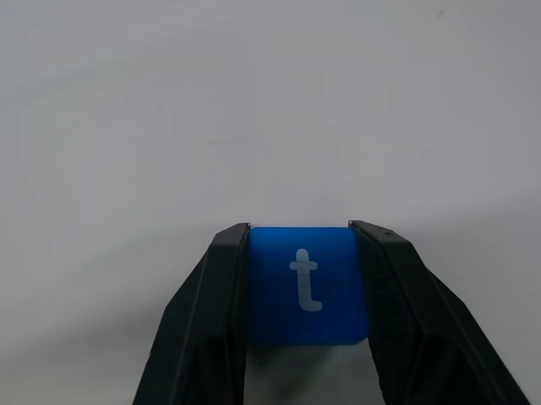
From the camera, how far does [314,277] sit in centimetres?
8.8

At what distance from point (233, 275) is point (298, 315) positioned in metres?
0.026

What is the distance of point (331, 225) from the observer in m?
0.113

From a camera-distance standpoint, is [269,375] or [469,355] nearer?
[469,355]

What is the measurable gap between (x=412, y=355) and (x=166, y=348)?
4.5 cm

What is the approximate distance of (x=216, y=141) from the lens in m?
0.131

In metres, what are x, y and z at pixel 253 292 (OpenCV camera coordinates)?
(-0.003, 0.023, 0.087)

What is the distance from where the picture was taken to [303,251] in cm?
9.1

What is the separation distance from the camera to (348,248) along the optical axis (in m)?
0.091

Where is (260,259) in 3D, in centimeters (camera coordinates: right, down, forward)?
(-0.1, 1.5, 9.0)

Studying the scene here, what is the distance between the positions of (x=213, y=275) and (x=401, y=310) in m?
0.037

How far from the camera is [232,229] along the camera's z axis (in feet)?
0.303

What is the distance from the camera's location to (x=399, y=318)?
0.212 ft

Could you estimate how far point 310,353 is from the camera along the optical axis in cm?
9.8

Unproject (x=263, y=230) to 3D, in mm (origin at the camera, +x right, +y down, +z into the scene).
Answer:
(-1, 8, 94)

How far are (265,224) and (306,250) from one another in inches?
0.99

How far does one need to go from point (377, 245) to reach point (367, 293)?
0.047 feet

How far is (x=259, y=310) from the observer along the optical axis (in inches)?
3.35
